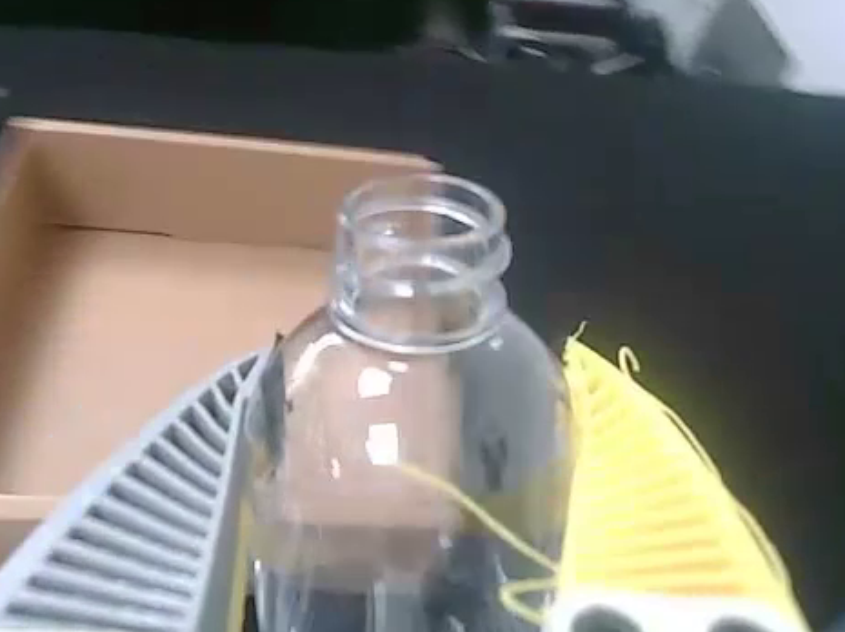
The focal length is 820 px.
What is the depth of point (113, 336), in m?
0.32
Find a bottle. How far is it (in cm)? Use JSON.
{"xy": [413, 398], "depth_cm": 9.9}
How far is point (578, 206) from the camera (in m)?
0.43
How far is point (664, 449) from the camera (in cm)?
10.4
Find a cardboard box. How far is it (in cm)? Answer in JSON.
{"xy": [117, 262], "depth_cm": 34.9}
